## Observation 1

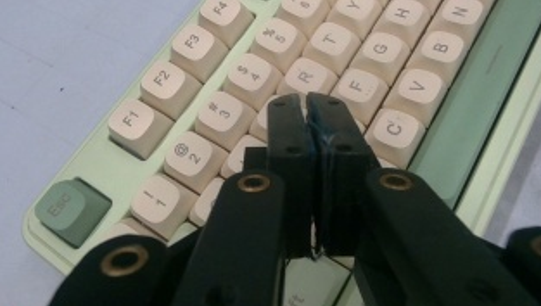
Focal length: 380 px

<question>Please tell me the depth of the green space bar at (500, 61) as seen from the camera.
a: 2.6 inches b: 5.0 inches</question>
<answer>b</answer>
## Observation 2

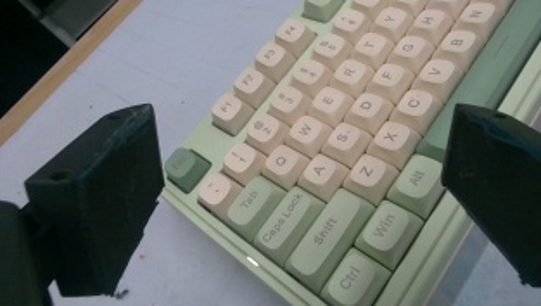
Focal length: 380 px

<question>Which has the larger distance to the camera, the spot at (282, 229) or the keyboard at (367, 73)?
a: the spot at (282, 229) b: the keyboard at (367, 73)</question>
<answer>b</answer>
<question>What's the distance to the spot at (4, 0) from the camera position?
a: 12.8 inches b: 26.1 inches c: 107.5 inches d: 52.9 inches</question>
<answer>d</answer>
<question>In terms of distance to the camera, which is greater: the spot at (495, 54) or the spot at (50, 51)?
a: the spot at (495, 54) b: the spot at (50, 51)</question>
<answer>b</answer>
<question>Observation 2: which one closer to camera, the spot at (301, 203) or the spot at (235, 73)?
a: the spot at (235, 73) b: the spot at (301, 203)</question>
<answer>b</answer>
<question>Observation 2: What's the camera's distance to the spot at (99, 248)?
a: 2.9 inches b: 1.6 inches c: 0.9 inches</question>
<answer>a</answer>
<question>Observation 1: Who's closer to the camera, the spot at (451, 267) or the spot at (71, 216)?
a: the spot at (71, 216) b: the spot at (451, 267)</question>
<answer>b</answer>
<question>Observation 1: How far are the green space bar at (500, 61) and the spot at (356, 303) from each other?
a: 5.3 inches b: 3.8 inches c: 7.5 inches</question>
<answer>b</answer>
